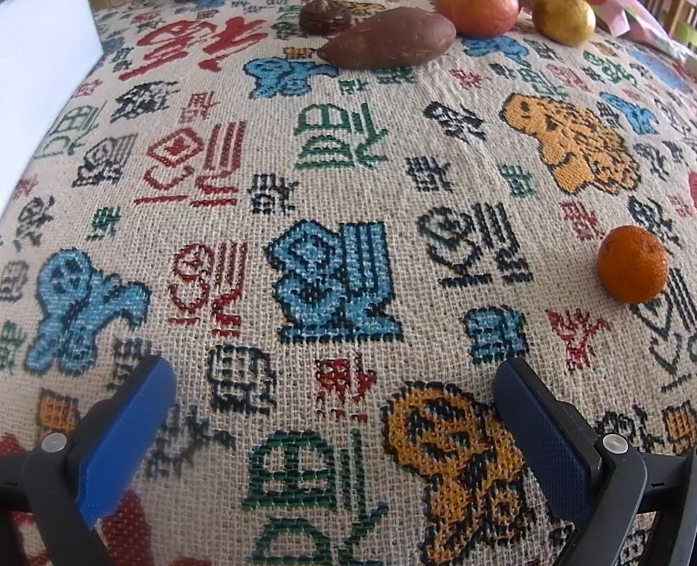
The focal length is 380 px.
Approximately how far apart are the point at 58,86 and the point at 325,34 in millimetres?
203

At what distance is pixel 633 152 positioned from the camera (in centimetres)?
18.5

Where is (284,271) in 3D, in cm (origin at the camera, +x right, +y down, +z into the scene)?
(-2.2, -0.4, 13.4)

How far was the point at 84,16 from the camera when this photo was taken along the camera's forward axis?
0.651ft

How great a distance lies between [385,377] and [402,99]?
0.155 metres

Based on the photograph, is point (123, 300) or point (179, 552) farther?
point (123, 300)

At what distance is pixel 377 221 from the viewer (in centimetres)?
14.8

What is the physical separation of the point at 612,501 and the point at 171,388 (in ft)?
0.382

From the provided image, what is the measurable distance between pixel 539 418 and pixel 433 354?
0.141ft

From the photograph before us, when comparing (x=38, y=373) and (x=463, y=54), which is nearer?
(x=38, y=373)

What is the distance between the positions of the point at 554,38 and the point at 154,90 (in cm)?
35.3

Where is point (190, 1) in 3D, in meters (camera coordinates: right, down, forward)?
(-0.173, -0.307, 0.312)

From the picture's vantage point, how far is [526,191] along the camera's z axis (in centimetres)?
16.1

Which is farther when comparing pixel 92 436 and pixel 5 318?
pixel 5 318

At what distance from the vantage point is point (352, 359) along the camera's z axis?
4.64 inches

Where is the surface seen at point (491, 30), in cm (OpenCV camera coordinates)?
(11.3, -19.1, 23.4)

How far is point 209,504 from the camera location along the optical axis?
0.302ft

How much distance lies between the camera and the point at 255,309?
0.414 feet

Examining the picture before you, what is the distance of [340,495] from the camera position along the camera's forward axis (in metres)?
0.096

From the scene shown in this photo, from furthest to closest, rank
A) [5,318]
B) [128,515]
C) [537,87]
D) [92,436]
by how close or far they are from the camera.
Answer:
[537,87] → [5,318] → [128,515] → [92,436]

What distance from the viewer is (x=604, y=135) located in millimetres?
196

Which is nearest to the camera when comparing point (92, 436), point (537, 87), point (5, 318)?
point (92, 436)
